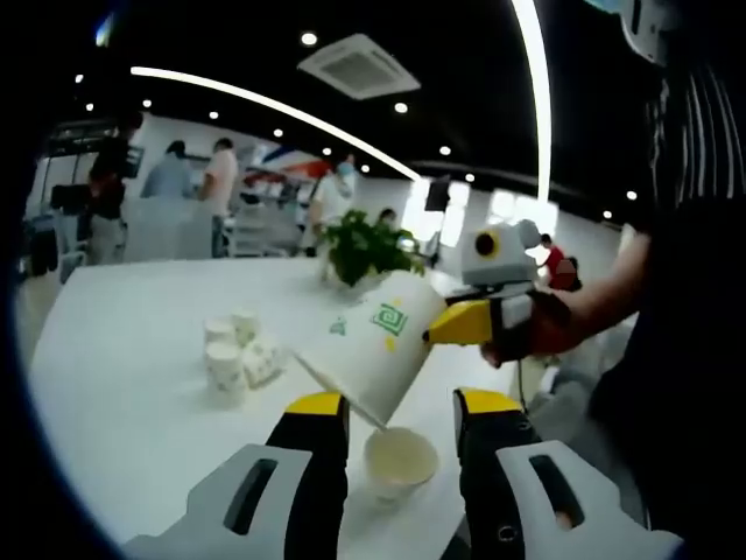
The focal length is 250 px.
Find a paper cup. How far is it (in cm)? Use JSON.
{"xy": [368, 355], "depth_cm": 11.9}
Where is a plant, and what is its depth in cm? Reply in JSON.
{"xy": [364, 245], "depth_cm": 78.1}
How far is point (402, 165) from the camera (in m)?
5.126
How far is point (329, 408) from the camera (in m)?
0.090
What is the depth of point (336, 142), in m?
4.896
